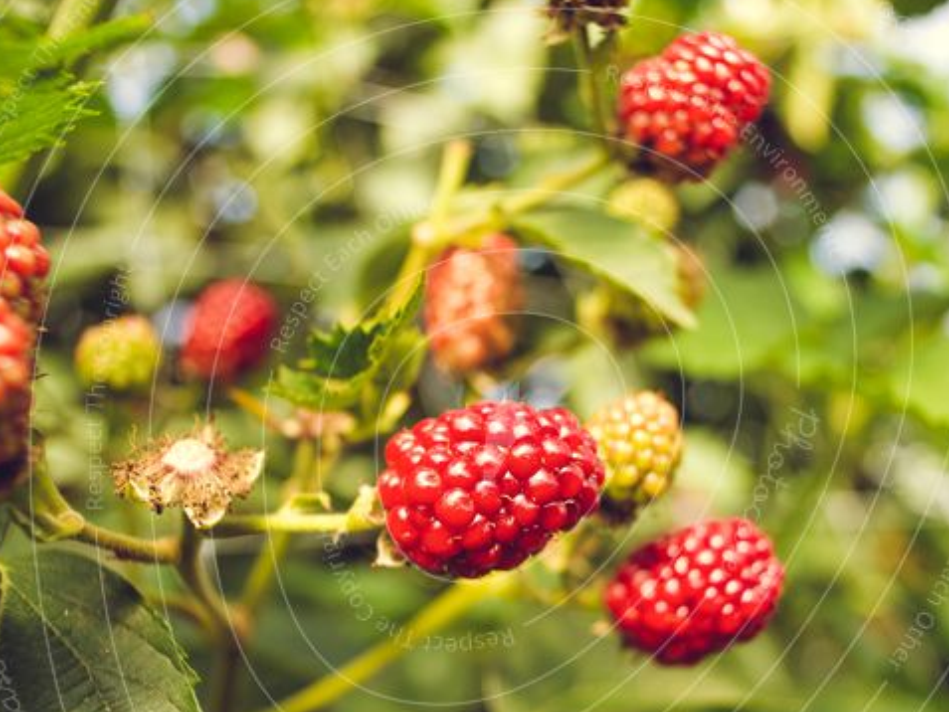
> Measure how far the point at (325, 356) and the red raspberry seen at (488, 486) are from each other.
2.8 centimeters
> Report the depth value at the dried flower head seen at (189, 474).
15.5 centimeters
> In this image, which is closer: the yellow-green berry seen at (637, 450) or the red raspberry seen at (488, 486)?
the red raspberry
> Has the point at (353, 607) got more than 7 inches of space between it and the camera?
yes
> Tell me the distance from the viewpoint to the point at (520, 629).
23.8 centimeters
